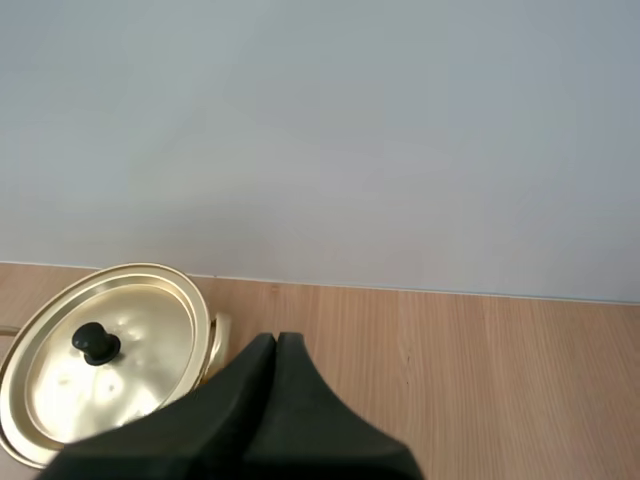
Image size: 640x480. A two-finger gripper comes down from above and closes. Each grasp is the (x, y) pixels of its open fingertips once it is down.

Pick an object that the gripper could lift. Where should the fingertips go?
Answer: [[73, 374], [124, 323]]

